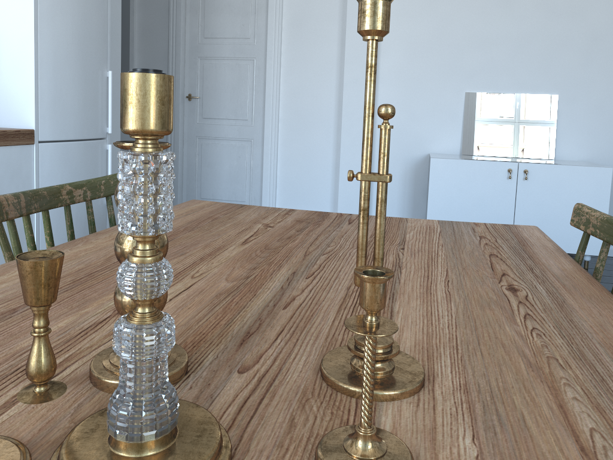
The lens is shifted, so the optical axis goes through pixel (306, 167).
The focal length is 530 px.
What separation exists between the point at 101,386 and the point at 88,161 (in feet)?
8.60

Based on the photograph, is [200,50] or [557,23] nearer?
[557,23]

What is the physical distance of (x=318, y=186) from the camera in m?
4.58

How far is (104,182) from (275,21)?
345cm

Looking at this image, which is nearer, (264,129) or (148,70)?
(148,70)

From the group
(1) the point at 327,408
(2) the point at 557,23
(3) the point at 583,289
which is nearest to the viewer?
(1) the point at 327,408

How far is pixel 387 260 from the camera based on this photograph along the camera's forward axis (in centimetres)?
105

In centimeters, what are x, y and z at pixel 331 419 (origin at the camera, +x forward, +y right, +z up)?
(49, 2, -23)

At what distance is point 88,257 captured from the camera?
3.19ft

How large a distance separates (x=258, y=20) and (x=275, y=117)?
0.87 m

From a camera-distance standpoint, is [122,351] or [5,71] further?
[5,71]

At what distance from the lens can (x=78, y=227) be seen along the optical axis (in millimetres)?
2872

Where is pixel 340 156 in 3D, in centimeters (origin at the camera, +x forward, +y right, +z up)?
(431, 28, 9)

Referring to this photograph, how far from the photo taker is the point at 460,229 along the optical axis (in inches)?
54.0

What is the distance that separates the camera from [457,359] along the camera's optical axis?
621 millimetres

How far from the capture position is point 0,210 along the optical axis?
97 centimetres

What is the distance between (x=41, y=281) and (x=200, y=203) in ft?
3.63

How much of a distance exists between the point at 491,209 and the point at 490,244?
8.81 feet

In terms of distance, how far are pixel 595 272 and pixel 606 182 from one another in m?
2.91

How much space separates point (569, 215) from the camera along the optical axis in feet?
12.0

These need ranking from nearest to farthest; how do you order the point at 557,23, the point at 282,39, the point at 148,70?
the point at 148,70 < the point at 557,23 < the point at 282,39

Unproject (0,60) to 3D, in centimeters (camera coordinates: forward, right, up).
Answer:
(254, -148, 52)

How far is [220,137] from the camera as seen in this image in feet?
15.7
